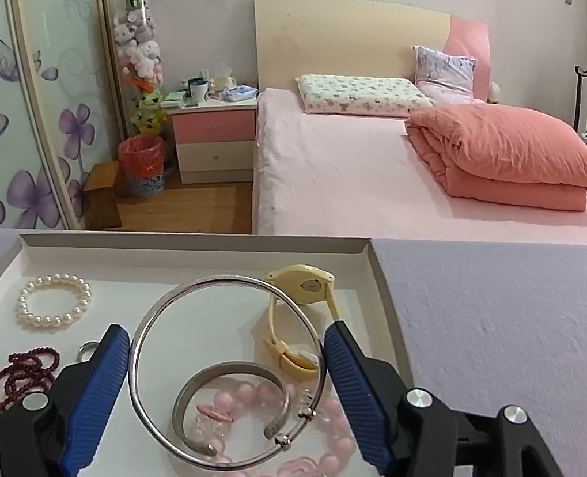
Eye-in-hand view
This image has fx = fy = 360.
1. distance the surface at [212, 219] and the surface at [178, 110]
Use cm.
61.3 cm
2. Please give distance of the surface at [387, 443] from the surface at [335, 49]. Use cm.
209.0 cm
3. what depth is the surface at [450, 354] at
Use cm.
23.6 cm
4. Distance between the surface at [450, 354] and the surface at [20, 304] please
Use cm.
34.8 cm
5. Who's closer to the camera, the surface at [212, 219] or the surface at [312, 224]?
the surface at [312, 224]
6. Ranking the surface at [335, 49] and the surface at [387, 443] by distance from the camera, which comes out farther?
the surface at [335, 49]
